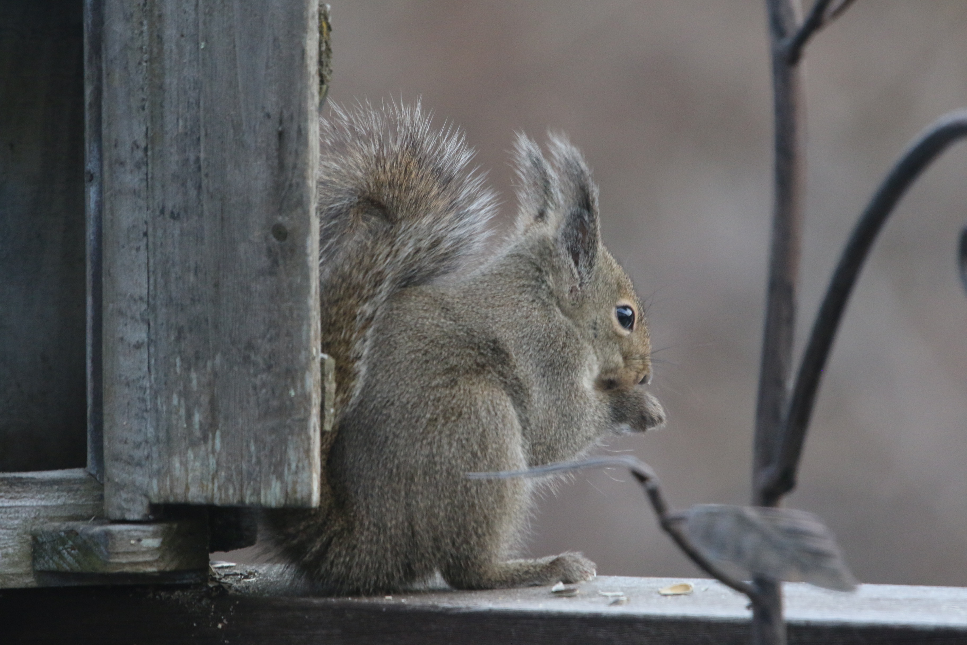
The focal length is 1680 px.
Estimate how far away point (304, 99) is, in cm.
50.0
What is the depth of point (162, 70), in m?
0.506
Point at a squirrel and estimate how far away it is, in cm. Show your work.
Position in the image: (457, 355)
Opposite edges: (434, 575), (461, 134)
Size in pixels = √((461 − 434)² + (575 − 134)²) = 442 px
Physical size ≈ 15.5 cm
Distance from the camera = focal length × physical size ÷ size in pixels = 1680 × 15.5 ÷ 442 = 58.9 cm
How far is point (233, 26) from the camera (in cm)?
50.3
